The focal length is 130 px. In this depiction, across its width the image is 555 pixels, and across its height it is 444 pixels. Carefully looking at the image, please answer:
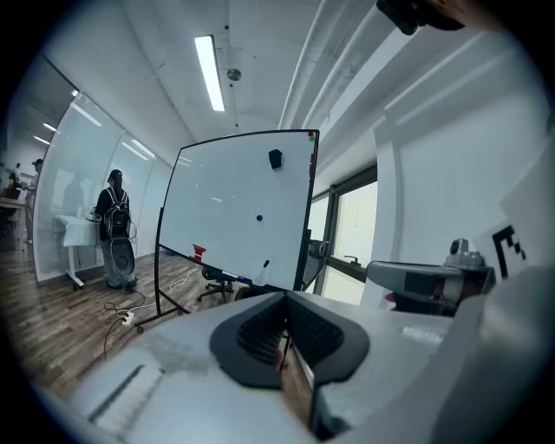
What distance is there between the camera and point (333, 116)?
768 mm

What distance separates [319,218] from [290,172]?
1206 mm

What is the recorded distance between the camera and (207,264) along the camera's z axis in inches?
28.95

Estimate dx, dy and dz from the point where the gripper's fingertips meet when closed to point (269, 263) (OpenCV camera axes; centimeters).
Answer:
(-6.0, 14.6, 52.7)

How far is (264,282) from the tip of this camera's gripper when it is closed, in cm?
58.5

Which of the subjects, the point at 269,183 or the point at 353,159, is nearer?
the point at 269,183

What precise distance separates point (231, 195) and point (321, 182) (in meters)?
1.01

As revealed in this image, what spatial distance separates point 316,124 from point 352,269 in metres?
1.25

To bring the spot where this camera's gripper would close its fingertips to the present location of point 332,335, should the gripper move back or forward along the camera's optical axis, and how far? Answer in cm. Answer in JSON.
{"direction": "back", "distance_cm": 5.2}

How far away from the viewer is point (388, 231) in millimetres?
456

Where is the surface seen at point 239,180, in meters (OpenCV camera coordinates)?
(-0.235, -0.251, 0.730)

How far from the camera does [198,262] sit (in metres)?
0.76

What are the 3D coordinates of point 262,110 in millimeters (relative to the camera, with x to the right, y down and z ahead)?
(-324, -2103, 1976)

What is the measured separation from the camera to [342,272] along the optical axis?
46.03 inches

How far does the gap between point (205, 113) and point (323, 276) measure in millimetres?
3744

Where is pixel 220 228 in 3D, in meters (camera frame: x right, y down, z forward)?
(-0.348, 0.030, 0.731)

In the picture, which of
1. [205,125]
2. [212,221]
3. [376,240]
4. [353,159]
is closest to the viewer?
[376,240]

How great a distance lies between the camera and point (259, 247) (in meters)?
0.66

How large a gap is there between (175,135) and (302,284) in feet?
13.34

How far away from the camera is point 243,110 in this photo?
202.0cm

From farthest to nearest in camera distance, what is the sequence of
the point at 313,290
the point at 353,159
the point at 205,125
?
the point at 205,125
the point at 313,290
the point at 353,159

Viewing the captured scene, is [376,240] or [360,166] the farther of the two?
[360,166]

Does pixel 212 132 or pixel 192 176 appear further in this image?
pixel 212 132

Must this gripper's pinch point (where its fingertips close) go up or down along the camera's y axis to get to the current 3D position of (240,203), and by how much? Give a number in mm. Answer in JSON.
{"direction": "up", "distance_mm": 166}

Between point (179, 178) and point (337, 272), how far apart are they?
172.3 cm

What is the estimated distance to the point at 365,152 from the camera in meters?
0.76

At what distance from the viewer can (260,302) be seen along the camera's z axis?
0.301 feet
